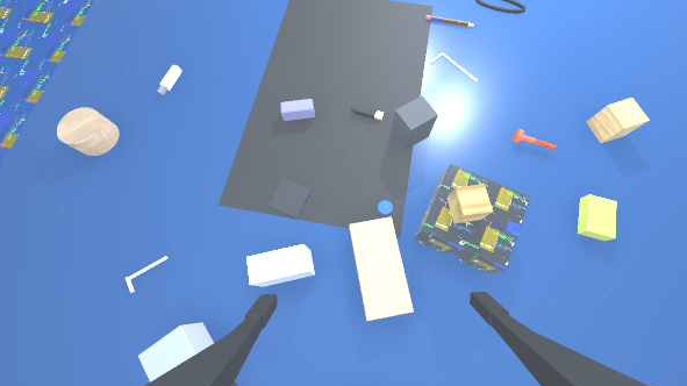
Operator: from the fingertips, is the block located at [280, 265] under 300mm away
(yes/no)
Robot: Yes
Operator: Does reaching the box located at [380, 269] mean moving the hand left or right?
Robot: right
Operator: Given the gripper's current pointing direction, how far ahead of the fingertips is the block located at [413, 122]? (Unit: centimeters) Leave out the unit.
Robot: 24.5
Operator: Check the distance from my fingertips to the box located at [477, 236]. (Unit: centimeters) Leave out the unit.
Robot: 22.8
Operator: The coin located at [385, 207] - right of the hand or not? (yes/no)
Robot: Yes
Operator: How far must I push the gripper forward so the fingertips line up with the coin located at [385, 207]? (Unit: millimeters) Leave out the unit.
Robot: 250
